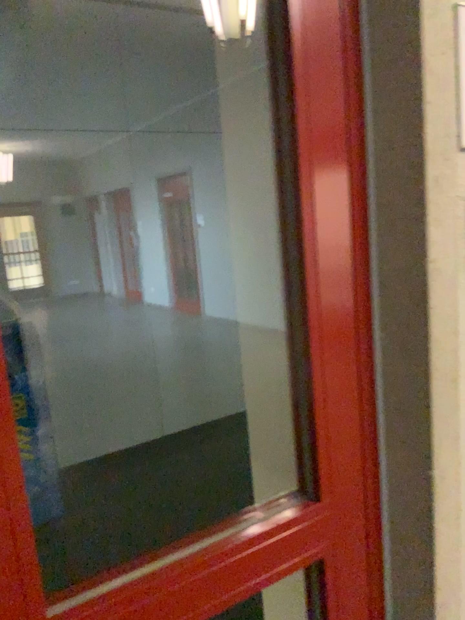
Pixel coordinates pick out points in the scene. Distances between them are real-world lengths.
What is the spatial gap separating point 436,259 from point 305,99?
30 cm

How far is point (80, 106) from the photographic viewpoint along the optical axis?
3146 mm

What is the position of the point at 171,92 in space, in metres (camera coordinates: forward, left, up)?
(3.46, 0.40, 1.41)

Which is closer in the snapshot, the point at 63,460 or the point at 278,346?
the point at 278,346

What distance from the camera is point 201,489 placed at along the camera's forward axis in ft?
10.0

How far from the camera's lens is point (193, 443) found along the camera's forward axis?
3629 mm

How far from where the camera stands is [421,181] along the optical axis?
0.74 metres

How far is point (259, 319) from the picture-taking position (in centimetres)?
136

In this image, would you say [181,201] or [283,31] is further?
[181,201]

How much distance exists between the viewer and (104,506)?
287 centimetres

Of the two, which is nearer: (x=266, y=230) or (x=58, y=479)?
(x=266, y=230)

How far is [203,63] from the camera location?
3570 mm

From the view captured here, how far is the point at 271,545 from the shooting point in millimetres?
741

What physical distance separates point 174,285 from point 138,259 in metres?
0.32

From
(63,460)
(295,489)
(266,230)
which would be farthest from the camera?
(63,460)

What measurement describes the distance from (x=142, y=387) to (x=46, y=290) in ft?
3.03

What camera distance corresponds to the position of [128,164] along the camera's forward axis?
334 cm

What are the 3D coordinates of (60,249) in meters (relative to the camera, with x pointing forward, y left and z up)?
(3.17, 1.05, 0.33)

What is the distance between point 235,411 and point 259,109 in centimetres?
295

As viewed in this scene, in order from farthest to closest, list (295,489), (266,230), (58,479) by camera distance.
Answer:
(58,479) → (266,230) → (295,489)

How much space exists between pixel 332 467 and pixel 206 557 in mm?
235

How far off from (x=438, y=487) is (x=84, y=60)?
3.16 metres

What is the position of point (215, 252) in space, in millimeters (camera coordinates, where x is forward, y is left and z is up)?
(3748, 115, 372)
